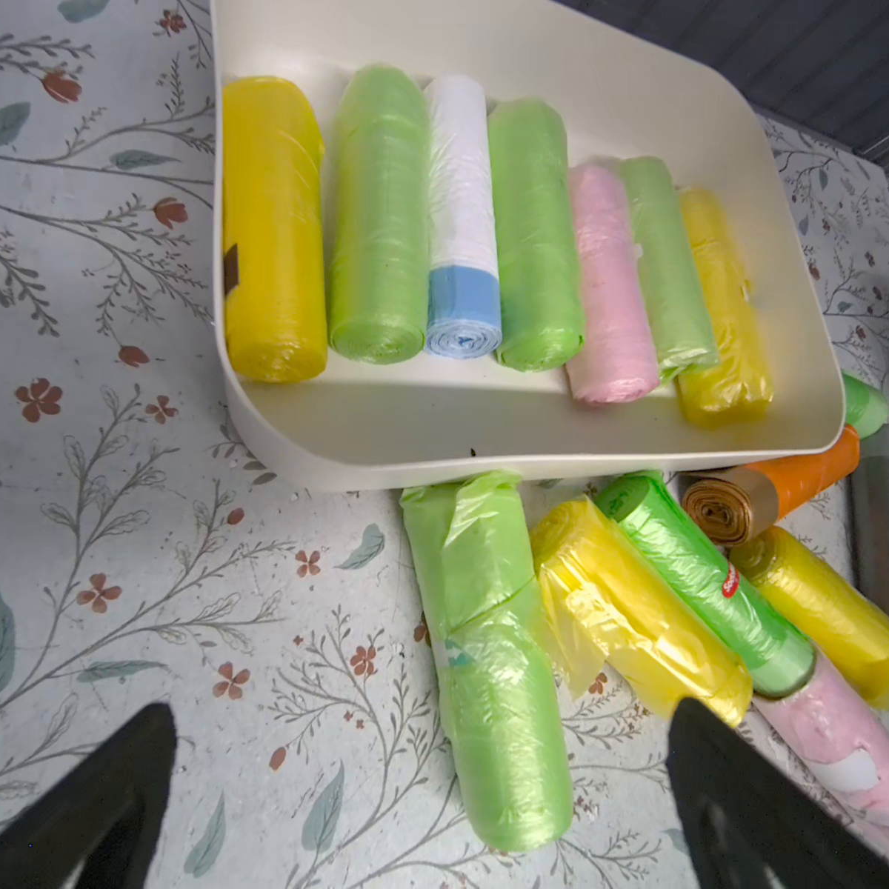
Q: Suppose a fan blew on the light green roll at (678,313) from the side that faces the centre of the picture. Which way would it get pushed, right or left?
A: right
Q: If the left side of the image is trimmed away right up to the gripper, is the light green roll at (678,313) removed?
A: no
